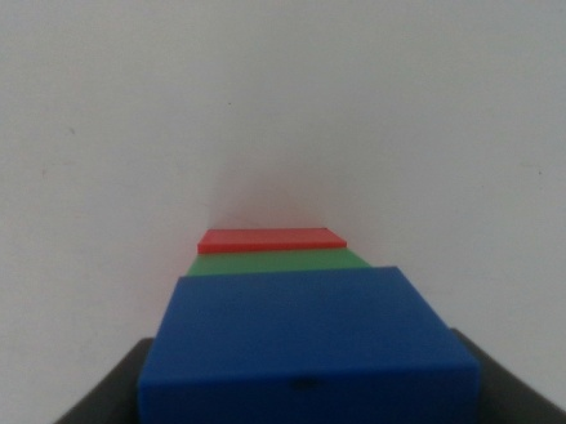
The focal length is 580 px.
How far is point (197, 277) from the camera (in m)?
0.142
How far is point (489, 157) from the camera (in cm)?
24.4
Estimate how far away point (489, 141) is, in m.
0.243
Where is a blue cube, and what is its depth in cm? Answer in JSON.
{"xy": [308, 361], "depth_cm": 9.3}
